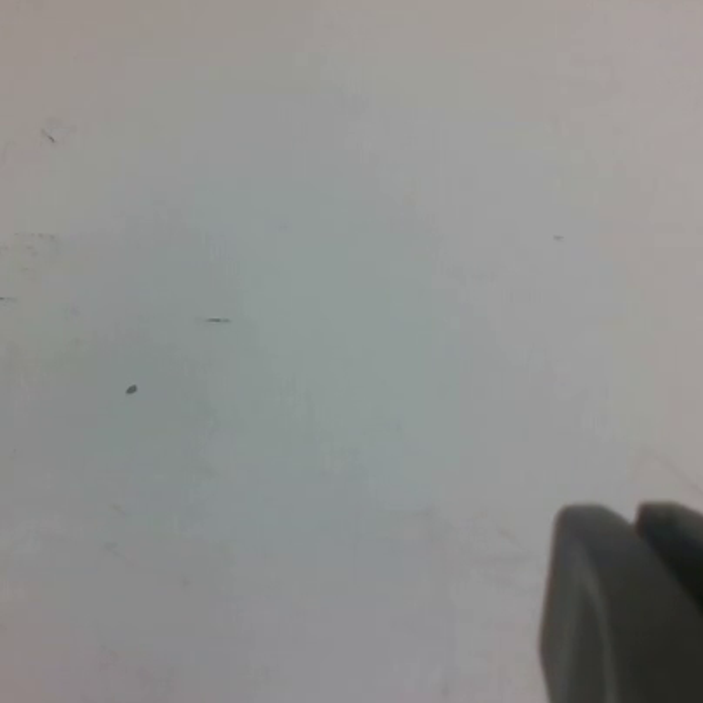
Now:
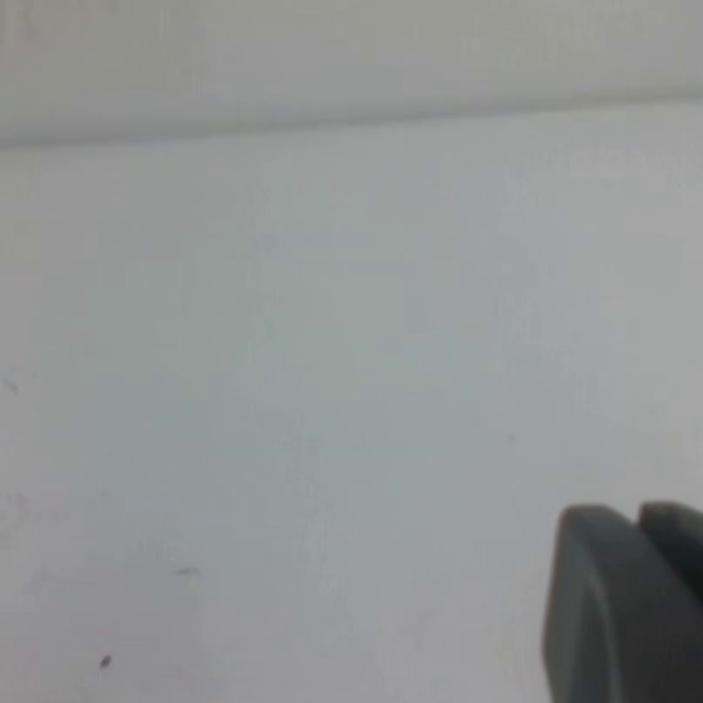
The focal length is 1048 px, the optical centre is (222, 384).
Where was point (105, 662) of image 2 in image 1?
[130, 387]
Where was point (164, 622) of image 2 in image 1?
[190, 358]
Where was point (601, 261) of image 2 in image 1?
[666, 73]
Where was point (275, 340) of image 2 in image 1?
[322, 116]
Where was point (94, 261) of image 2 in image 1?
[139, 25]
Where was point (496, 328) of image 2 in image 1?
[552, 125]
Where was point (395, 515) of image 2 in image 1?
[430, 287]
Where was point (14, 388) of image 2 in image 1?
[50, 137]
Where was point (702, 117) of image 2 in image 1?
out of view
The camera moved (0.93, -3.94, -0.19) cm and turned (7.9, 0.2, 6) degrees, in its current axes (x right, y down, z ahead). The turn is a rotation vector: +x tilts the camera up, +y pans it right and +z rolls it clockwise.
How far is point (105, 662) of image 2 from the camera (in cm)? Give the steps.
Same point in image 1: (130, 387)
Lens distortion: small
Corrected for the turn = (130, 387) rotated by (-7.9, -0.2, -6) degrees = (134, 542)
Shift in y = 542 − 662 = -120 px
Pixels from centre = 542 − 384 = 158 px
Depth = (focal length × move down − pixels from centre × move ahead) / shift = (1048 × (-3.94) − 158 × (-0.19)) / (-120) = (-4129.12 − (-30.02)) / (-120) = -4099.1 / (-120) = 34.2 cm
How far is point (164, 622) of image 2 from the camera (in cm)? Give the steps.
Same point in image 1: (190, 358)
Lens distortion: small
Corrected for the turn = (190, 358) rotated by (-7.9, -0.2, -6) degrees = (191, 506)
Shift in y = 506 − 622 = -116 px
Pixels from centre = 506 − 384 = 122 px
Depth = (focal length × move down − pixels from centre × move ahead) / shift = (1048 × (-3.94) − 122 × (-0.19)) / (-116) = (-4129.12 − (-23.18)) / (-116) = -4105.94 / (-116) = 35.4 cm
